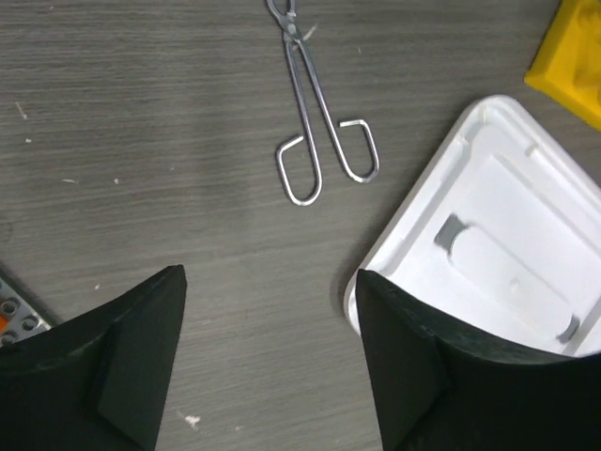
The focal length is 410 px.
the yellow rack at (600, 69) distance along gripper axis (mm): 227
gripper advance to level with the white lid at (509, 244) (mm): 134
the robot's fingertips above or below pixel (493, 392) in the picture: above
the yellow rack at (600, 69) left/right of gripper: right
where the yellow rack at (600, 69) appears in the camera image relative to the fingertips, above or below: above
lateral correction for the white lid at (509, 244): right
